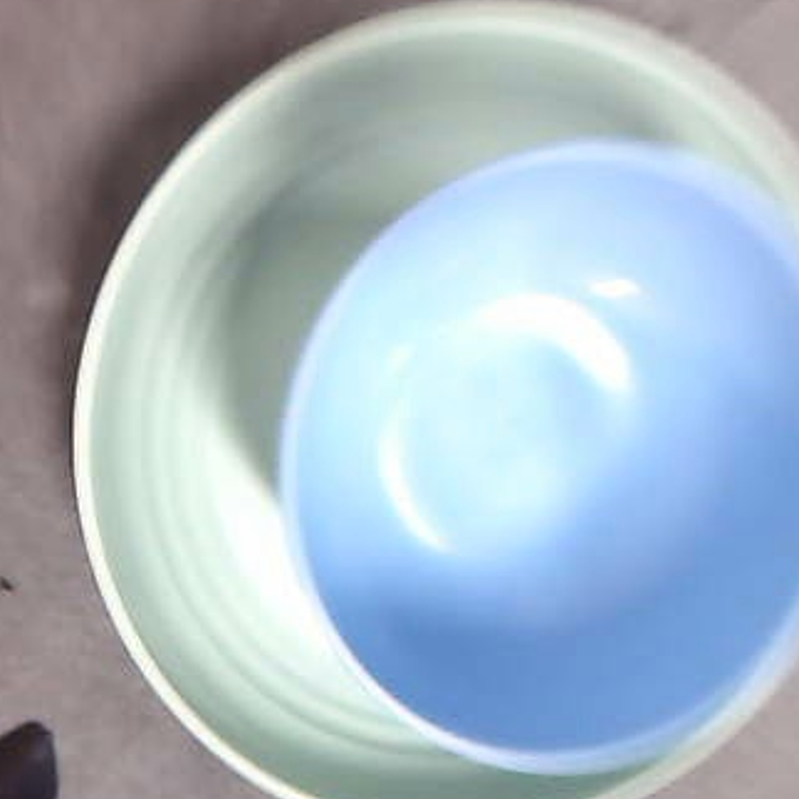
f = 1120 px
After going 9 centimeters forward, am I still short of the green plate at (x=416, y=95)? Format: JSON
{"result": true}
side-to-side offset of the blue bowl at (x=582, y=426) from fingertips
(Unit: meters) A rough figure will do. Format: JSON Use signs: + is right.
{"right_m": 0.03}
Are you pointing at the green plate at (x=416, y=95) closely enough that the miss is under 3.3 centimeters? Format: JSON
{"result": false}
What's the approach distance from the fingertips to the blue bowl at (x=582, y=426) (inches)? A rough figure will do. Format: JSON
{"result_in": 7}
